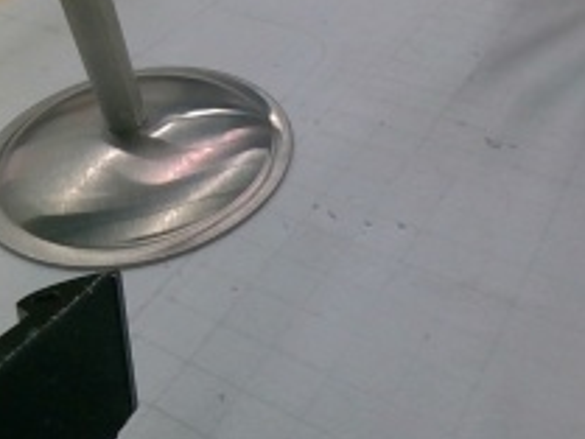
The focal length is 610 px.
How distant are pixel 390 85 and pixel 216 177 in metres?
0.115

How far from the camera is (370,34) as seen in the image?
14.74 inches

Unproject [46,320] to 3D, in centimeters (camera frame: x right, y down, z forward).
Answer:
(-3.1, 1.3, 7.9)

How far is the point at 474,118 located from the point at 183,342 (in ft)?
0.603

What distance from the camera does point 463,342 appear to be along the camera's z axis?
8.42 inches

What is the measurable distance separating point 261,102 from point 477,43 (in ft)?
0.452

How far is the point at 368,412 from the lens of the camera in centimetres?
19.8

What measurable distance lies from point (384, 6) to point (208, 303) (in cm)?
25.1

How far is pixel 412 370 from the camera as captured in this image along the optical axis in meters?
0.208

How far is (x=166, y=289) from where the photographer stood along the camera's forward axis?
0.245 m

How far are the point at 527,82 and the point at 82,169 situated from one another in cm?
23.3

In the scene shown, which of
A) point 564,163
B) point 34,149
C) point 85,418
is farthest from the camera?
point 34,149

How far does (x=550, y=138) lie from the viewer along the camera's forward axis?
29.2 cm

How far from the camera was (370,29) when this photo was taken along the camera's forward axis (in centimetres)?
37.8

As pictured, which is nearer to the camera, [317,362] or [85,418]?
[85,418]

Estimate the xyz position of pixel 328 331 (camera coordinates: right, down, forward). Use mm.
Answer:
(14, 42, 223)

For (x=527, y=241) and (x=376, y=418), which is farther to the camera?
(x=527, y=241)

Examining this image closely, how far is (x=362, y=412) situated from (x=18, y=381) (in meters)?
0.146

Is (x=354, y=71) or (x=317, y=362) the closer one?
(x=317, y=362)

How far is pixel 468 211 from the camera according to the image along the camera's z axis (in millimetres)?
261

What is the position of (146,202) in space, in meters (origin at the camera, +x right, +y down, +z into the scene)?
(-0.062, -0.007, 0.276)

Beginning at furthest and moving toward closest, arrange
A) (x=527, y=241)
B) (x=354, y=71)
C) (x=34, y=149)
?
(x=354, y=71) → (x=34, y=149) → (x=527, y=241)

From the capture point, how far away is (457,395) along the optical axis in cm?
19.9
